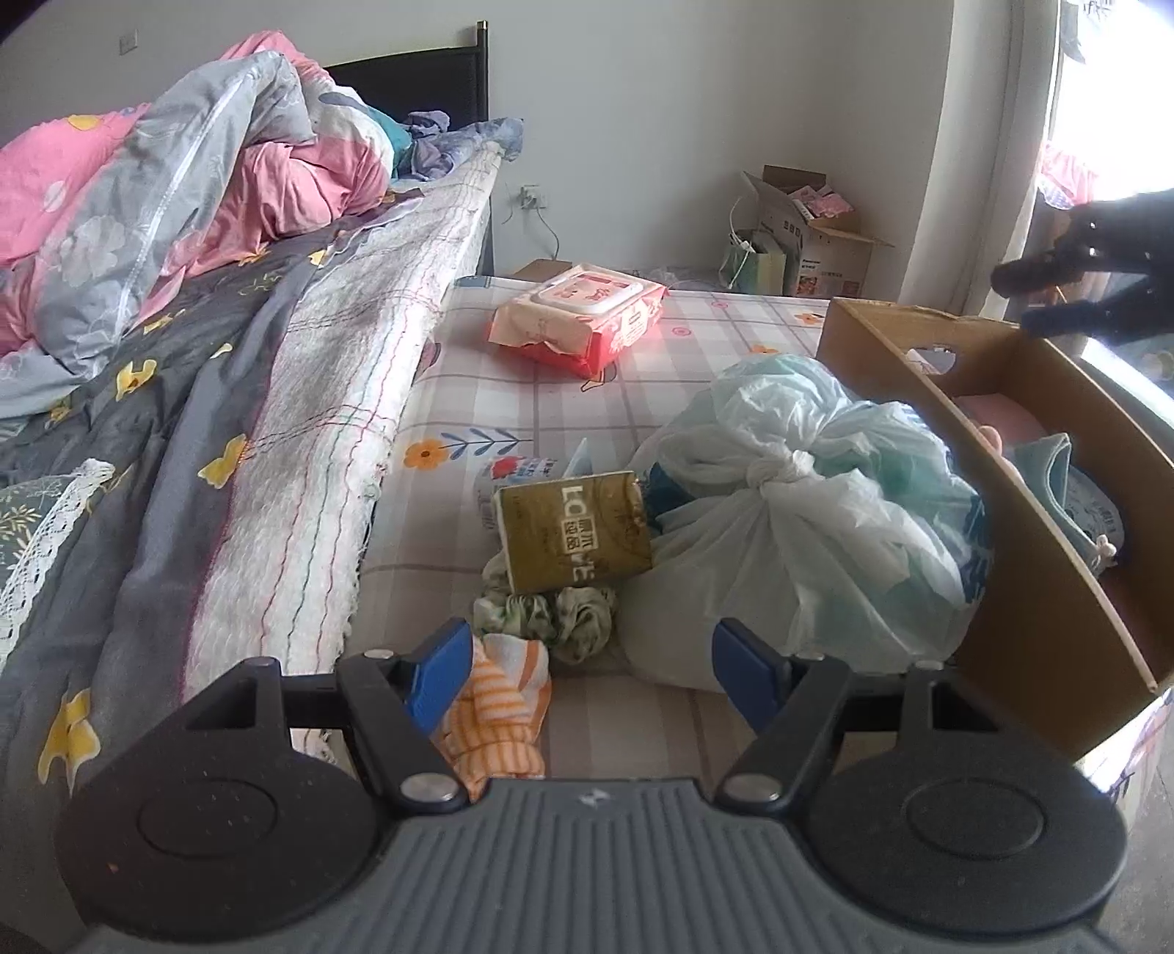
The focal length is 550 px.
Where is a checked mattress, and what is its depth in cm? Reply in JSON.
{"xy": [513, 410], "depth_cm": 45.6}
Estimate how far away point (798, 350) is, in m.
0.569
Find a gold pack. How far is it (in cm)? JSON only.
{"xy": [577, 531], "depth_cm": 26.9}
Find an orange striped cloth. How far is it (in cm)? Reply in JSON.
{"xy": [503, 708], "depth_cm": 22.0}
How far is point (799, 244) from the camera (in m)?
1.582
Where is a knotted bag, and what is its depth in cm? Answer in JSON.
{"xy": [793, 514], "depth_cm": 24.6}
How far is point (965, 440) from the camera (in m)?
0.272
